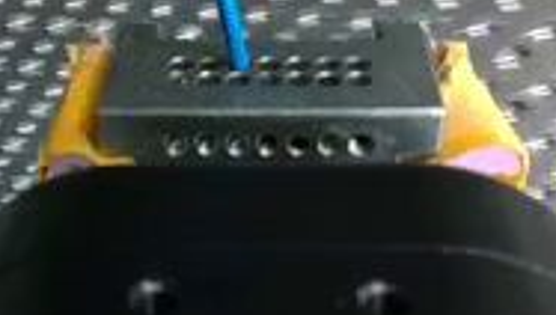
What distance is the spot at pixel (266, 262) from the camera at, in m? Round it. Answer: The spot at pixel (266, 262) sits about 0.08 m away.
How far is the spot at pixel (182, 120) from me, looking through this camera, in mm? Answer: Estimated at 123 mm.
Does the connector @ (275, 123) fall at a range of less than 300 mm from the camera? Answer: Yes.
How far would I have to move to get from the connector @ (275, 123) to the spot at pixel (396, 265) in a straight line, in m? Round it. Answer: The distance is about 0.05 m.
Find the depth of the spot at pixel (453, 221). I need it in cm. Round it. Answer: About 9 cm.
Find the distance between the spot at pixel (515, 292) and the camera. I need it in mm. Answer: 78 mm.
